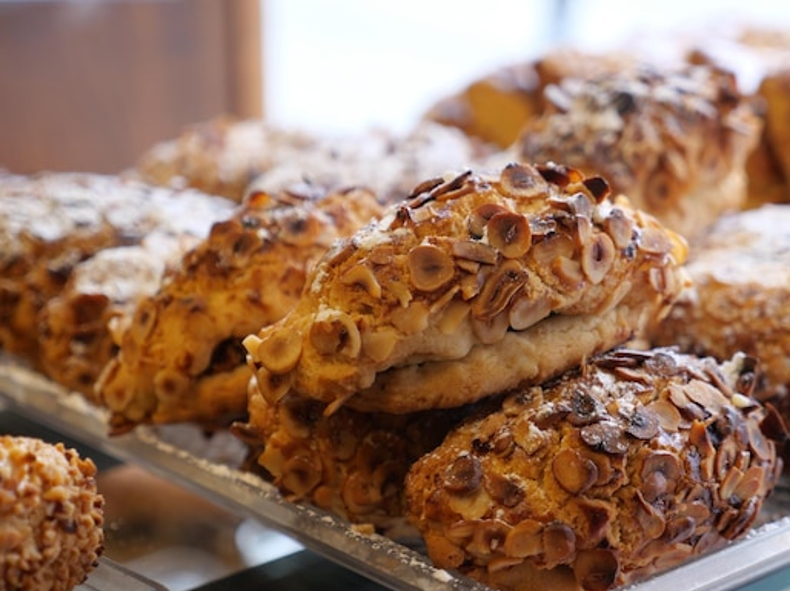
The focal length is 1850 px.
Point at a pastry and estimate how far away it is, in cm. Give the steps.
Pixel: (472, 292)
Edges: (254, 363), (675, 234)
Size in the image = √((675 − 254)² + (363 − 234)²) = 440 px
True size ≈ 10.5 cm
Distance = focal length × true size / size in the image = 1850 × 10.5 / 440 = 44.1 cm
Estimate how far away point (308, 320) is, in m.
0.443
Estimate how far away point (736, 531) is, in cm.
45.5
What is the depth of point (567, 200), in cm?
44.8
